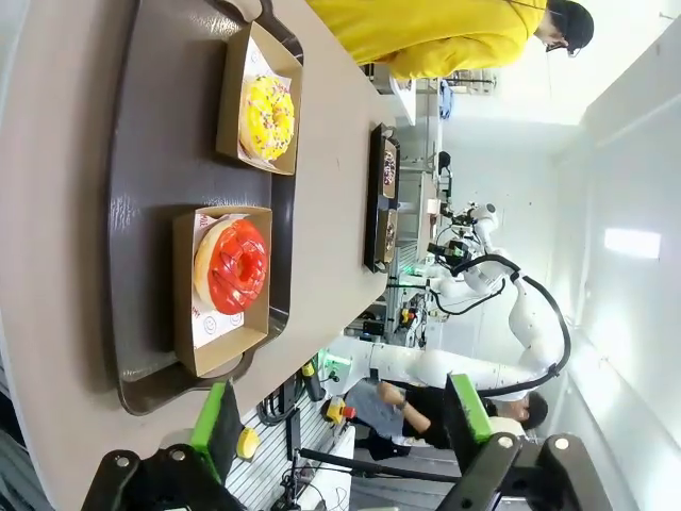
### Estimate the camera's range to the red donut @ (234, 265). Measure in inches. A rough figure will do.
About 13in.

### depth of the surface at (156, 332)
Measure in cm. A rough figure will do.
About 30cm.

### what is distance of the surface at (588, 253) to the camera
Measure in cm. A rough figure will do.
About 320cm.

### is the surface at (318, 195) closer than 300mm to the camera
Nope.

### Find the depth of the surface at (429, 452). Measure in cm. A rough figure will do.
About 359cm.

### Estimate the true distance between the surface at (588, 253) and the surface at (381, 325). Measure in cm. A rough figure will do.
About 224cm.

